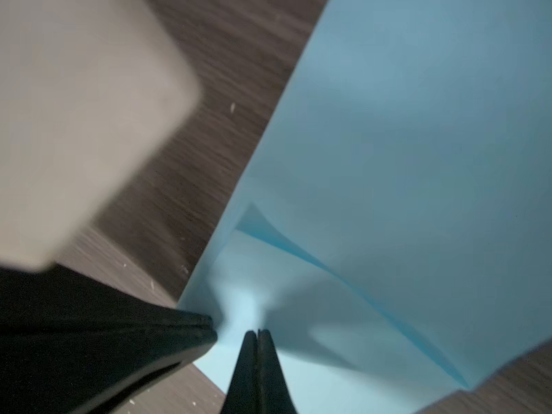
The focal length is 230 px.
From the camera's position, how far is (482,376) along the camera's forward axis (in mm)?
77

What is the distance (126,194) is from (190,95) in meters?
0.056

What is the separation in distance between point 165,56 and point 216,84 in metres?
0.022

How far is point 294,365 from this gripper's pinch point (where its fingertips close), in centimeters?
1.7

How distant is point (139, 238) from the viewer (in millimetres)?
109

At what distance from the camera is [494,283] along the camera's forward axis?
0.069 metres

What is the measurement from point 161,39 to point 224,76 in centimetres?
2.7

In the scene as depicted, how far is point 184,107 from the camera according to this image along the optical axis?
0.273 ft

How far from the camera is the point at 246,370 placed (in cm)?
7.0

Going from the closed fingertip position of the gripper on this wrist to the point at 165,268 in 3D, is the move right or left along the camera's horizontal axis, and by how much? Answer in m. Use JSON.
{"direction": "left", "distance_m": 0.047}

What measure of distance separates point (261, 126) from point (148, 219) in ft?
0.222

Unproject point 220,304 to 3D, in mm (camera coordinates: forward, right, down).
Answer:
(100, -25, 40)

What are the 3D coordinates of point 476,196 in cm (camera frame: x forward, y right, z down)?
(6.4, 5.3, -0.3)

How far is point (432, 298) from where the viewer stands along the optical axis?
0.074 metres

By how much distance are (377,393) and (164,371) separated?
0.272ft

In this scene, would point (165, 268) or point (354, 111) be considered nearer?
point (354, 111)

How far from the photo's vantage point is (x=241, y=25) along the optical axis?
70 mm

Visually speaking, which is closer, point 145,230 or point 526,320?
point 526,320

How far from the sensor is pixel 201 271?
0.331 feet

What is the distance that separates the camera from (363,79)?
64 millimetres

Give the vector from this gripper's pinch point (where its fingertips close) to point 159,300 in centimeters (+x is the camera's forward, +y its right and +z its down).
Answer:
(2.3, -5.4, -0.5)

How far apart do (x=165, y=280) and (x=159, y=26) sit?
0.099 metres

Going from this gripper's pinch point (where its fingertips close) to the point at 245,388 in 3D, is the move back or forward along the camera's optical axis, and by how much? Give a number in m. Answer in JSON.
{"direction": "back", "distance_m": 0.030}

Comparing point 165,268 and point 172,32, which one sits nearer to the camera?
point 172,32

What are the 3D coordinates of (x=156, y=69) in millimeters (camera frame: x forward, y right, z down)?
(82, -44, -47)
